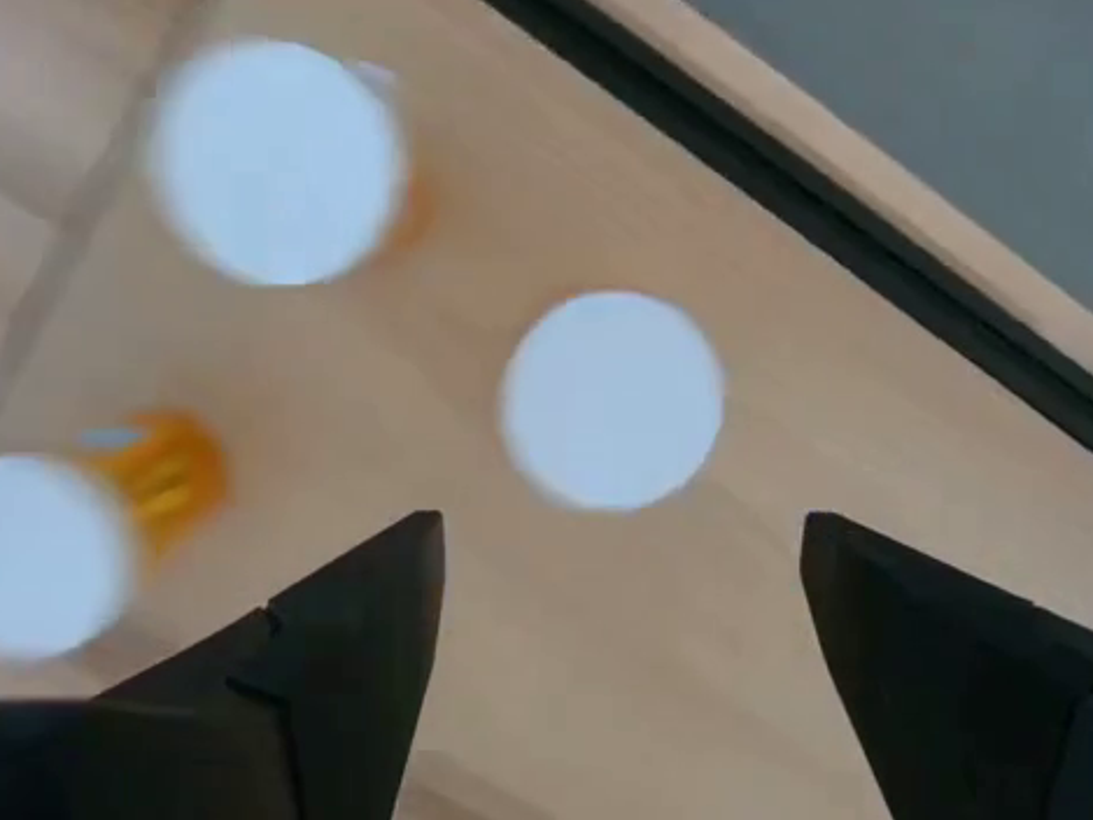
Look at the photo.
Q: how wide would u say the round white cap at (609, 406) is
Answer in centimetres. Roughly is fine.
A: 5
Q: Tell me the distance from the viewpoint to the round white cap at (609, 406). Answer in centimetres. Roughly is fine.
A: 16
